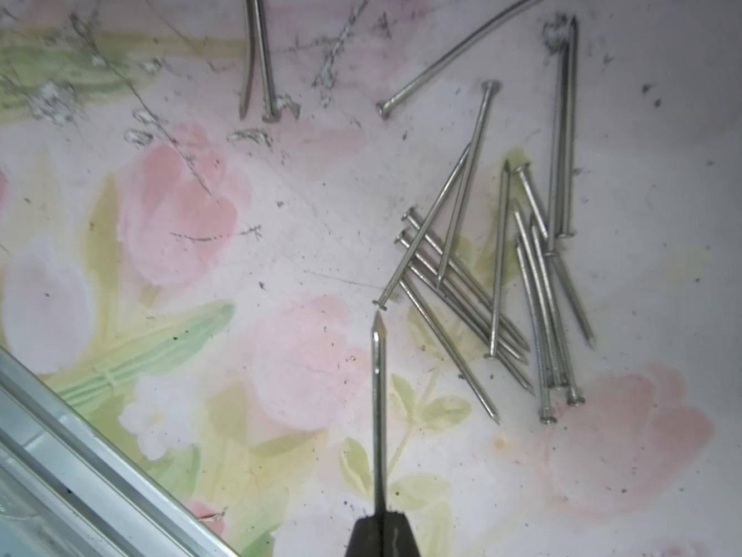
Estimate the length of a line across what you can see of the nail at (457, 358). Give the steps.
Physical size ≈ 7.2 cm
Edge pixels: (403, 279), (499, 420)
Size in the image = √((499 - 403)² + (420 - 279)²) = 171 px
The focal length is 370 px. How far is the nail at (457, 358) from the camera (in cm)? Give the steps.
Distance from the camera = focal length × physical size / size in the image = 370 × 7.2 / 171 = 15.6 cm
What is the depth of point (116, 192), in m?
0.184
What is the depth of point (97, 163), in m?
0.183
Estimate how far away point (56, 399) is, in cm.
20.9
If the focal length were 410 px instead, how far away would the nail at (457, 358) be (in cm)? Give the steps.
Distance from the camera = focal length × physical size / size in the image = 410 × 7.2 / 171 = 17.3 cm
